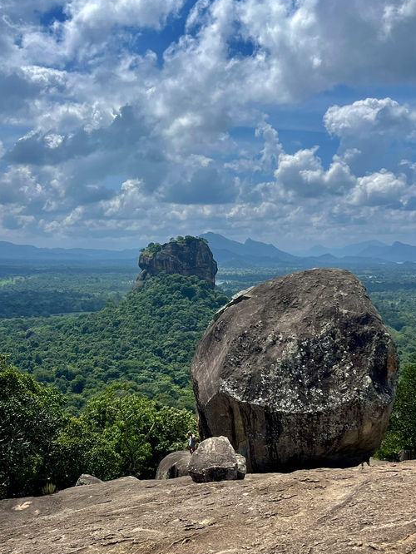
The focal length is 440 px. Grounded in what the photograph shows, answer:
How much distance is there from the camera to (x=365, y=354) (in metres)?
17.3

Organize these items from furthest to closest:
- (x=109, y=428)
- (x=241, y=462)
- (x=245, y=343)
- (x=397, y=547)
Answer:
(x=109, y=428) > (x=245, y=343) > (x=241, y=462) > (x=397, y=547)

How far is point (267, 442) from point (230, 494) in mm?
3949

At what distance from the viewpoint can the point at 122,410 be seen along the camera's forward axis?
35801mm

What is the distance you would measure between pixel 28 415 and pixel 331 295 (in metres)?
16.5

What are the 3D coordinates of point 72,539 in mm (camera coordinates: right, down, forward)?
(-3695, 7198, 11893)

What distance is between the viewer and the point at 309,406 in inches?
639

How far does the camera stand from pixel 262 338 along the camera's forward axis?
19001mm

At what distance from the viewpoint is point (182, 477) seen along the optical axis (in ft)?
57.7

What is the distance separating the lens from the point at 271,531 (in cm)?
1045

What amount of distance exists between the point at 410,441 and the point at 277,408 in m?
18.5

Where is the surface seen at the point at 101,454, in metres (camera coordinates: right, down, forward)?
(-6.53, 11.00, 26.92)

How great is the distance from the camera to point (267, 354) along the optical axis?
18119mm

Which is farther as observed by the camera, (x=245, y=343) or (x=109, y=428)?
(x=109, y=428)

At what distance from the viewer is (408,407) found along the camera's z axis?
29726mm

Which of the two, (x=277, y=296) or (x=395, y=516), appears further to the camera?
(x=277, y=296)

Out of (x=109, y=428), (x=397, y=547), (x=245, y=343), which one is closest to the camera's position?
(x=397, y=547)

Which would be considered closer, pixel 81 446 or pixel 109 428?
pixel 81 446

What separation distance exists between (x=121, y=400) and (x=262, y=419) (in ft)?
80.3

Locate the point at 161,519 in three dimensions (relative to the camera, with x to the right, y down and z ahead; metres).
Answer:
(-1.28, 6.73, 12.09)

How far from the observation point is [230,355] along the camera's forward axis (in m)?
18.8

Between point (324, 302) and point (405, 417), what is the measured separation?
52.3ft

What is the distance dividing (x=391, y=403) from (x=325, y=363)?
2.79 m
